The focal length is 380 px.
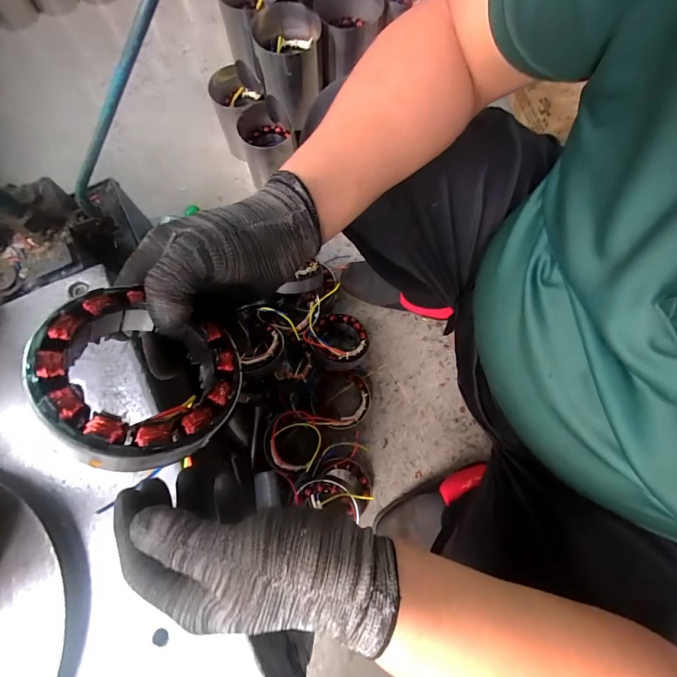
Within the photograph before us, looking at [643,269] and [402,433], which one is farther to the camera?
[402,433]

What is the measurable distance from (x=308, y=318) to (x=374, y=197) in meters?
0.44

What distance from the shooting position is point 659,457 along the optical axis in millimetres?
244

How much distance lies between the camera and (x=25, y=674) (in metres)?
0.30

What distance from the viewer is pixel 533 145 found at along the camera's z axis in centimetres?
47.2

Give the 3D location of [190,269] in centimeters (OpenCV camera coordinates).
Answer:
(-9.2, -4.3, 23.8)

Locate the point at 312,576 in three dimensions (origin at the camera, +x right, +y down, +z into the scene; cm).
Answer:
(-1.4, 12.4, 20.0)

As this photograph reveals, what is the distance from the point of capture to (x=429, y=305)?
30.25 inches

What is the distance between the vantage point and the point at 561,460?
1.051 ft

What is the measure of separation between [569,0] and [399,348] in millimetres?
643

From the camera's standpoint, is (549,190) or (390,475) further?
(390,475)

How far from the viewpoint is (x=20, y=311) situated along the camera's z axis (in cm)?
38.0

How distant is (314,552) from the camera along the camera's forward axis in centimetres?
20.6

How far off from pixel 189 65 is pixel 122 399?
109.0 centimetres

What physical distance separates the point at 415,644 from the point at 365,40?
884mm

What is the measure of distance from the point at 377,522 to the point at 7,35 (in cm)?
153.6

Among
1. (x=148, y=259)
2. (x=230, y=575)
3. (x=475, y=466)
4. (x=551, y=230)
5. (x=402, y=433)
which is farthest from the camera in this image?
(x=402, y=433)

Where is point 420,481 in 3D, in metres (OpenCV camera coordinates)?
(0.162, 0.282, 0.758)

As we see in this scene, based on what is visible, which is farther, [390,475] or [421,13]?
[390,475]

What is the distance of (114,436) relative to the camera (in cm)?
20.4

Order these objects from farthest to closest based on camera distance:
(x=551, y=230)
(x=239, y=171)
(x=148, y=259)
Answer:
(x=239, y=171), (x=551, y=230), (x=148, y=259)

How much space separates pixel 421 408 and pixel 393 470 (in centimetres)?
13.7

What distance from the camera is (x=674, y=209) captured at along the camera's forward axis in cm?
20.7
